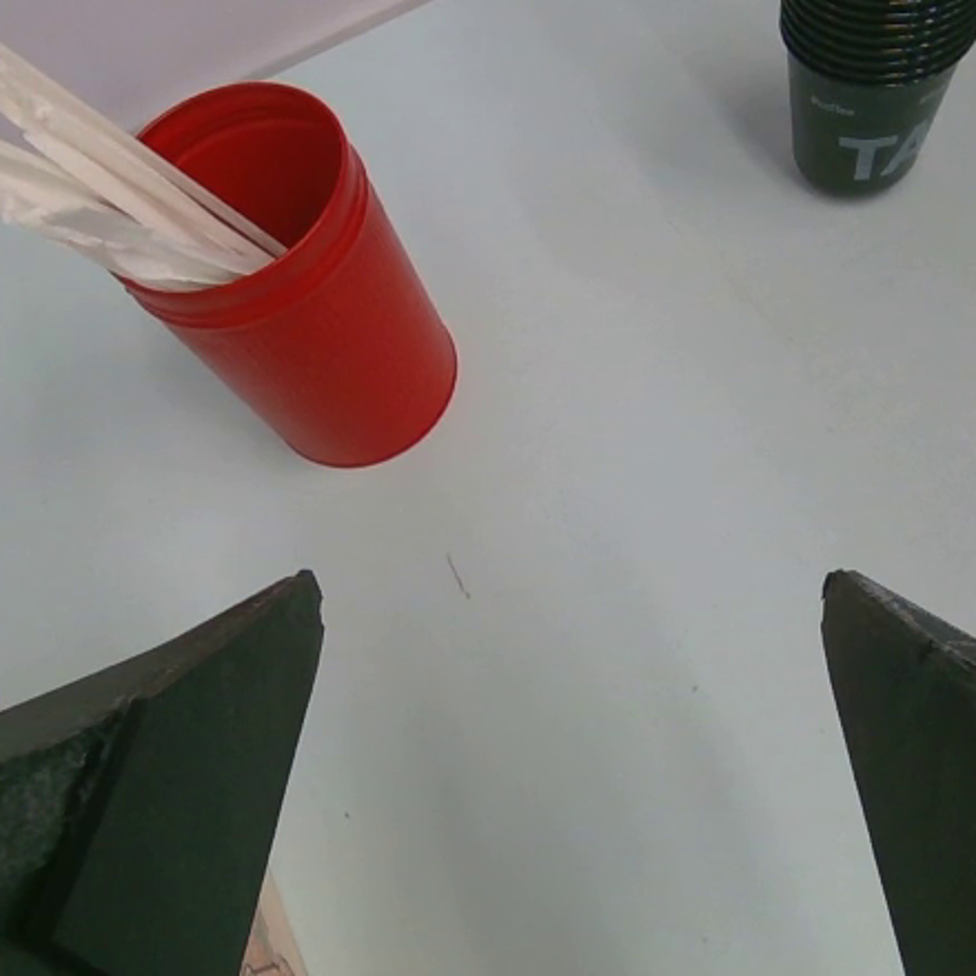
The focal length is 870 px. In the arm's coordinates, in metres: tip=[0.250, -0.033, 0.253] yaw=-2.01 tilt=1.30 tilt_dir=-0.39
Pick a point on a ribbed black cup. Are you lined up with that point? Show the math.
Ribbed black cup: at (877, 27)
Where the gripper would land if it went straight down: (668, 764)
Offset right in the picture ≈ 0.108 m
Offset up in the picture ≈ 0.276 m
Picture right, in the arm's axes = (cos(yaw), sin(yaw)) = (cos(-2.01), sin(-2.01)) = (-0.425, -0.905)
Picture up, in the arm's axes = (-sin(yaw), cos(yaw)) = (0.905, -0.425)
Move = offset right × picture right + offset up × picture up = 0.108 × (-0.425, -0.905) + 0.276 × (0.905, -0.425) = (0.204, -0.215) m
New position = tip + move = (0.250, -0.033) + (0.204, -0.215) = (0.454, -0.248) m
Length of the move = √(0.204² + (-0.215)²) = 0.296 m
Lined up (within 0.02 m)? 0.296 ≥ 0.02, so no
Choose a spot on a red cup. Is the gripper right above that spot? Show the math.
Red cup: at (331, 338)
Where the gripper would land if it went straight down: (668, 764)
Offset right in the picture ≈ -0.123 m
Offset up in the picture ≈ 0.159 m
Picture right, in the arm's axes = (cos(yaw), sin(yaw)) = (cos(-2.01), sin(-2.01)) = (-0.425, -0.905)
Picture up, in the arm's axes = (-sin(yaw), cos(yaw)) = (0.905, -0.425)
Move = offset right × picture right + offset up × picture up = -0.123 × (-0.425, -0.905) + 0.159 × (0.905, -0.425) = (0.196, 0.044) m
New position = tip + move = (0.250, -0.033) + (0.196, 0.044) = (0.446, 0.011) m
Length of the move = √(0.196² + 0.044²) = 0.201 m
Lined up (within 0.02 m)? 0.201 ≥ 0.02, so no
